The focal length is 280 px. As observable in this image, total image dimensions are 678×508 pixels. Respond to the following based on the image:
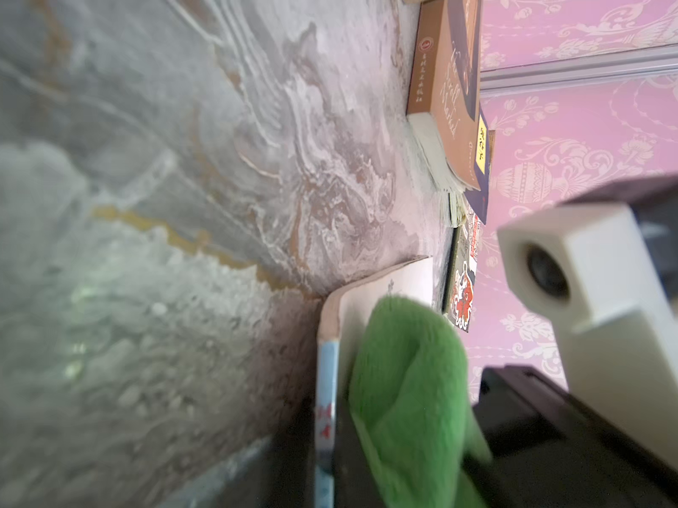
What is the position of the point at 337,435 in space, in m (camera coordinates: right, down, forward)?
(-0.001, 0.045, 0.076)

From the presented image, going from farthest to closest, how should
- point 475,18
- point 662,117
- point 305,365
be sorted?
point 662,117, point 475,18, point 305,365

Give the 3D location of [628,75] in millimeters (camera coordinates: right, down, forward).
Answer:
(540, -312, 552)

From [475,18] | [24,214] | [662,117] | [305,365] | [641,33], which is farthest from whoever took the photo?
[662,117]

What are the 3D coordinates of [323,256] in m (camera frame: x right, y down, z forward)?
(-0.005, 0.001, 0.097)

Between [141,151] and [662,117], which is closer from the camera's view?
[141,151]

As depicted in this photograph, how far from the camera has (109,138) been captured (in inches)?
1.52

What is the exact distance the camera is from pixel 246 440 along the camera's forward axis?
0.072 m

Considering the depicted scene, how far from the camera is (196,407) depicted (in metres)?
0.057

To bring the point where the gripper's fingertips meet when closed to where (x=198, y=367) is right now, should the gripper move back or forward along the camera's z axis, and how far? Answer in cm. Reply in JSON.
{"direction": "back", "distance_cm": 4.0}

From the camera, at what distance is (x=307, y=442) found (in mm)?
74

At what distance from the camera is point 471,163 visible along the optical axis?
27.4 centimetres

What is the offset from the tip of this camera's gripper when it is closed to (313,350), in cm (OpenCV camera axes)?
(-0.4, -1.8, 0.3)

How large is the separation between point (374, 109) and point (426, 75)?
2.36 inches

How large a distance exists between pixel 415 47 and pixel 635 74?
663 millimetres

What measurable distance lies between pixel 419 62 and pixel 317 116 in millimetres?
112

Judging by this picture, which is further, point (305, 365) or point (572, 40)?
point (572, 40)

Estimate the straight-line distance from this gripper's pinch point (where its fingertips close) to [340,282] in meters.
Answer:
0.042

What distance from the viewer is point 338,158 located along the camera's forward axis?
0.325ft

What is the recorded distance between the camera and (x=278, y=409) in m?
0.083

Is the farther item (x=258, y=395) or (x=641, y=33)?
(x=641, y=33)

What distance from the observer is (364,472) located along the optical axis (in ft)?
0.212

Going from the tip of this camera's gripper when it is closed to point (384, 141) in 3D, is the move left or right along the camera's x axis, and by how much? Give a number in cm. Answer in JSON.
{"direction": "right", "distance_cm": 2.6}

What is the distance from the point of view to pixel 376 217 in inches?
5.55

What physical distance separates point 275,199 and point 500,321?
70.1 centimetres

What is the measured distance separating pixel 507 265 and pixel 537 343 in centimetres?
64.5

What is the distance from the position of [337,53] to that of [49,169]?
0.276ft
